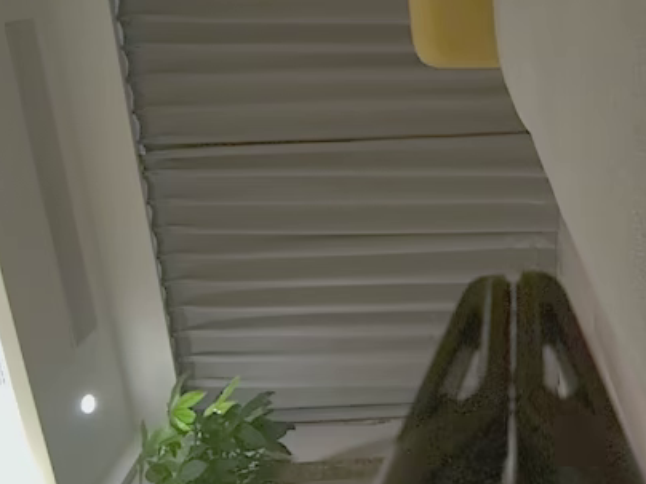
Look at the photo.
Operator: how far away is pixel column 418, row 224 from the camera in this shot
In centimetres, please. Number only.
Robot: 377.5
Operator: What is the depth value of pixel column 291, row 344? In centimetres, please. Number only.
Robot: 406.0
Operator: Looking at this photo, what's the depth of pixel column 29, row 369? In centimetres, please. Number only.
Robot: 337.9
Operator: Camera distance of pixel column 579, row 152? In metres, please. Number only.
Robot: 0.819
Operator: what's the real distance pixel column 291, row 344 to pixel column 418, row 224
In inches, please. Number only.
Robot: 34.7
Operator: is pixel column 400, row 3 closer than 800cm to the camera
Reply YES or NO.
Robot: YES
